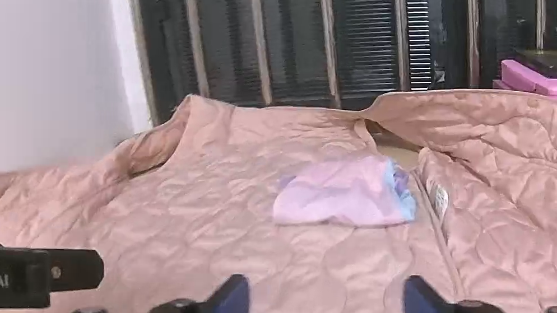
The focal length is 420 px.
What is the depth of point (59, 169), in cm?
65.8
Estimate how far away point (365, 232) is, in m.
0.451
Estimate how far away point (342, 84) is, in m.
0.794
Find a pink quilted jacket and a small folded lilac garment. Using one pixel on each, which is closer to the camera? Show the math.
Pink quilted jacket: pixel (194, 206), depth ~ 54.2 cm
Small folded lilac garment: pixel (343, 197), depth ~ 47.3 cm
Comparison: 47.3 < 54.2
Answer: small folded lilac garment
